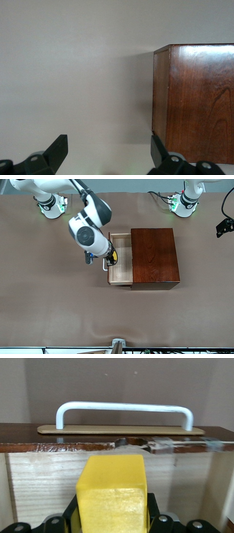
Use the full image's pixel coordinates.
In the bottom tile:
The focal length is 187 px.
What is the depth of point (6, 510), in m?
0.240
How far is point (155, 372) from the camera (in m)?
0.354
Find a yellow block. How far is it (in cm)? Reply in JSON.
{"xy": [111, 495], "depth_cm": 13.1}
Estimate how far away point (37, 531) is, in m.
0.111
